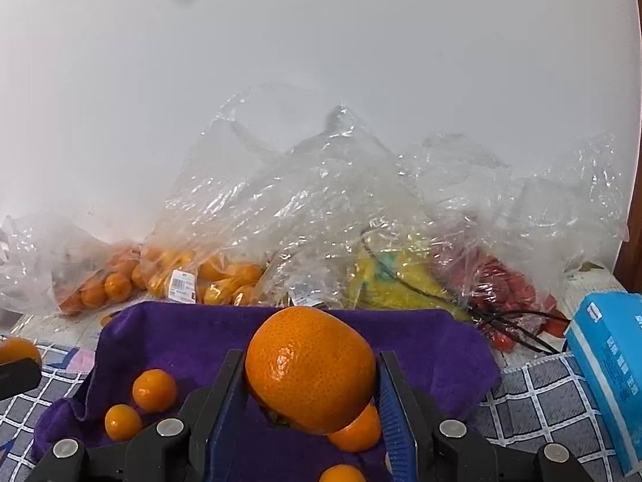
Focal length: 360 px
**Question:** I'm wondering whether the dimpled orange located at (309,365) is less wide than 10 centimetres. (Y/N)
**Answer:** Y

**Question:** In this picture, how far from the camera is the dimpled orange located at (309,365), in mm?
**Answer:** 99 millimetres

